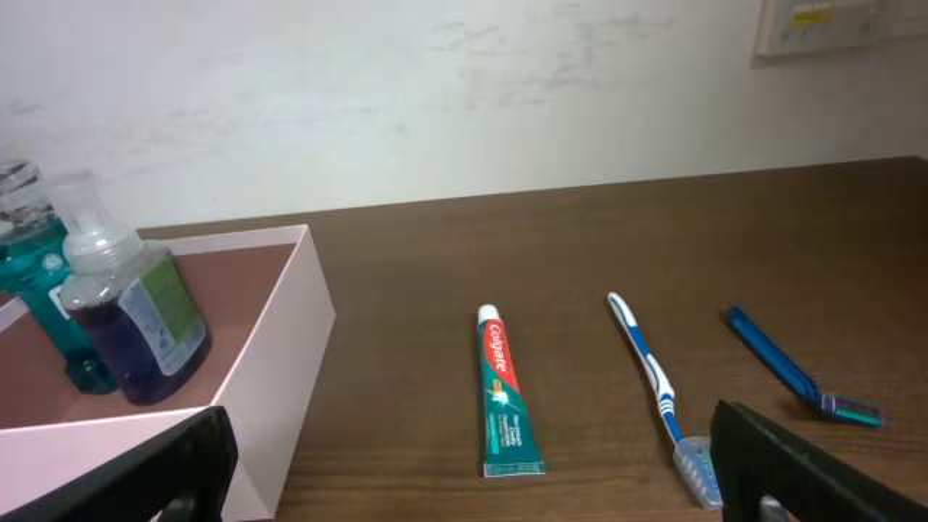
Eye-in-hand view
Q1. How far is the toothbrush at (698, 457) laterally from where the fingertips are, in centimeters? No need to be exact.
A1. Estimate: 5cm right.

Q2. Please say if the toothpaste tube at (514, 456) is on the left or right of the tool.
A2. It's right for the toothpaste tube at (514, 456).

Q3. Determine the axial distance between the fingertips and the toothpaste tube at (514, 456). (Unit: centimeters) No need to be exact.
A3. About 13cm along the axis.

